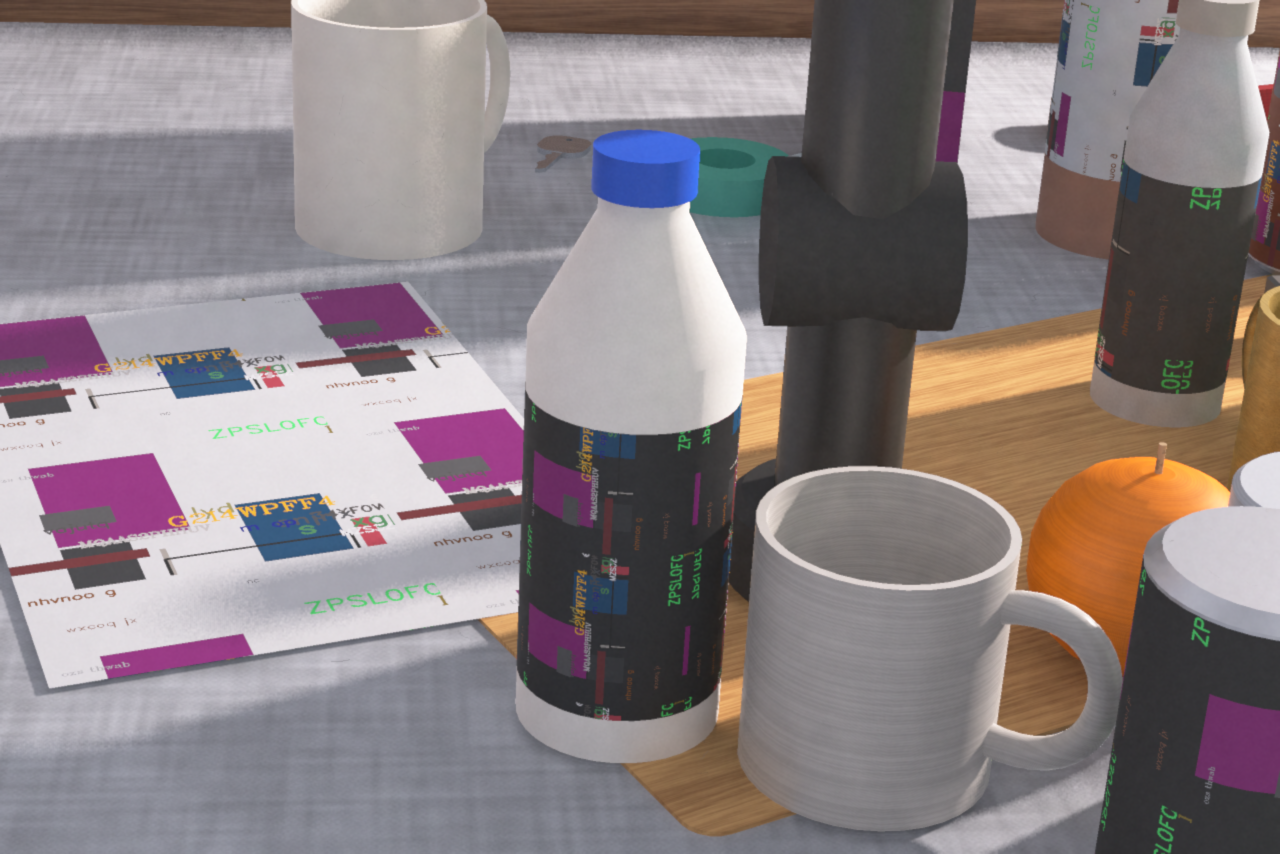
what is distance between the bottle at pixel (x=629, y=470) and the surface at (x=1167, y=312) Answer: 344 mm
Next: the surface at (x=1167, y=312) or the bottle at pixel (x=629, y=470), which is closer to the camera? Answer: The bottle at pixel (x=629, y=470)
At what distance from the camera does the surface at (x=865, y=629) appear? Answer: 634 mm
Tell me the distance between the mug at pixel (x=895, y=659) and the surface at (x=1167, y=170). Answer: 328 mm
